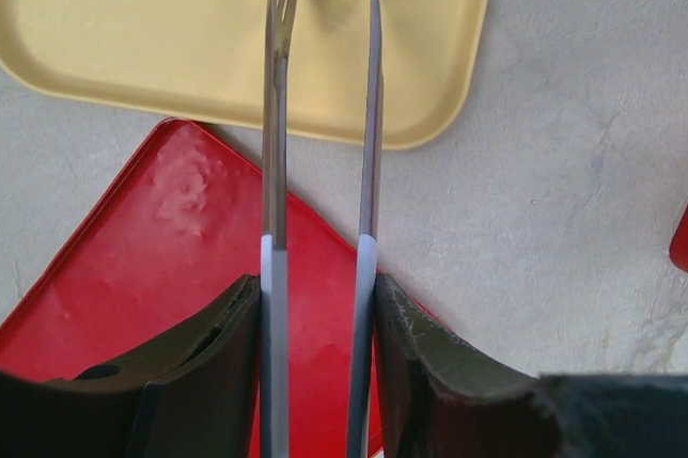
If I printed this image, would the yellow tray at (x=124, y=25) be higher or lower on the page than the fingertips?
higher
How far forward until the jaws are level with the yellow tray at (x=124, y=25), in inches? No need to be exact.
5
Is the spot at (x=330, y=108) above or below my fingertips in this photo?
above
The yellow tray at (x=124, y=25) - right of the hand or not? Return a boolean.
false
